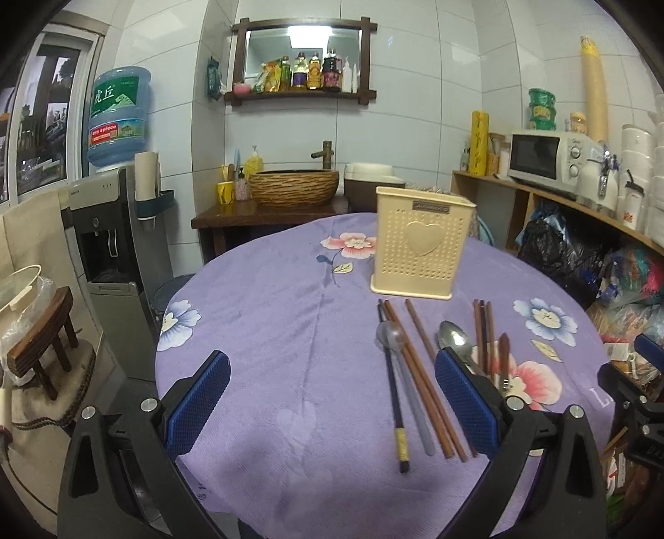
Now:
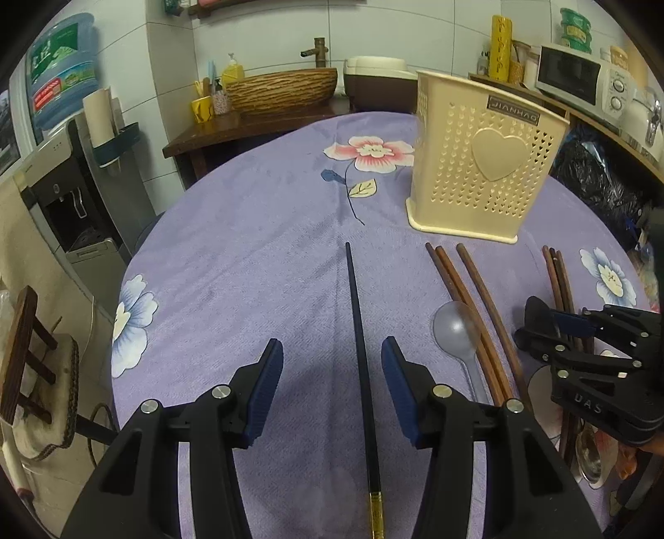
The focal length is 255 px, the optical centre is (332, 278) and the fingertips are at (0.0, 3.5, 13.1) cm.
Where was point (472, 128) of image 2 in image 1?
[404, 223]
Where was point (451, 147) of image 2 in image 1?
[391, 236]
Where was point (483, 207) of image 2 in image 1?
[419, 275]
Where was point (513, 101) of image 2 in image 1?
[430, 201]
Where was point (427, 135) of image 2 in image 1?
[378, 230]
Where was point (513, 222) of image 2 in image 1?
[444, 283]
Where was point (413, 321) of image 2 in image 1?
[363, 336]
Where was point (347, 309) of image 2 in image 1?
[323, 328]
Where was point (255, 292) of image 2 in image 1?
[267, 316]
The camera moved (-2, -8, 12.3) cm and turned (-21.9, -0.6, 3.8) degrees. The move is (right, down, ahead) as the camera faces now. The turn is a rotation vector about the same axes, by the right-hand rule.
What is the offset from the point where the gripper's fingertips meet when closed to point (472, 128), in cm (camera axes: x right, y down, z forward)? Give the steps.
Match in image 1: (404, 223)
Lens distortion: too large to triangulate
Estimated depth: about 15.4 cm
Right of the camera: about 11.2 cm
Down from the camera: about -11.9 cm
Offset = (right, down, depth) - fingertips = (11.2, -11.9, 15.4) - (0.0, 3.5, 13.1) = (11.2, -15.4, 2.3) cm
Between the fingers? no
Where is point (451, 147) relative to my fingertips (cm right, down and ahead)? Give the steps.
Match in image 1: (391, 236)
Lens distortion: too large to triangulate
Estimated depth: about 17.2 cm
Right of the camera: about 9.7 cm
Down from the camera: about -10.7 cm
Offset = (right, down, depth) - fingertips = (9.7, -10.7, 17.2) - (0.0, 3.5, 13.1) = (9.7, -14.2, 4.1) cm
Between the fingers? no
